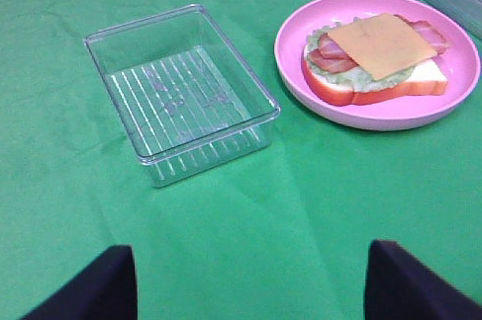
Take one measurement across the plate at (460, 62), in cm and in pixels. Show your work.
Real span ≈ 20.7 cm
Opposite edges: (276, 60), (479, 60)
Apparent span = 479 - 276 = 203 px
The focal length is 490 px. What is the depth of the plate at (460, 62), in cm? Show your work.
Depth = focal length · real span / apparent span = 490 · 20.7 / 203 = 50.0 cm
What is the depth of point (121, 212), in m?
0.423
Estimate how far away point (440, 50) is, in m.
0.515
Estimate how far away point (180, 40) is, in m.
0.554
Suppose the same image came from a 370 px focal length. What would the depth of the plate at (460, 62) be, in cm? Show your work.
Depth = focal length · real span / apparent span = 370 · 20.7 / 203 = 37.7 cm
